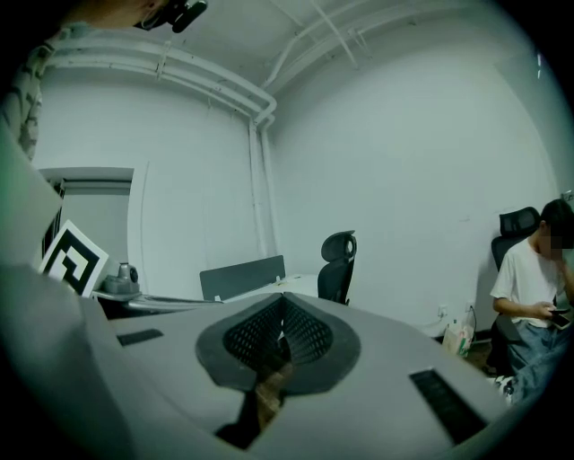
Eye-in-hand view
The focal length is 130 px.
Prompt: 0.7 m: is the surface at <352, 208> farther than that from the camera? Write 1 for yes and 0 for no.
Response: 1

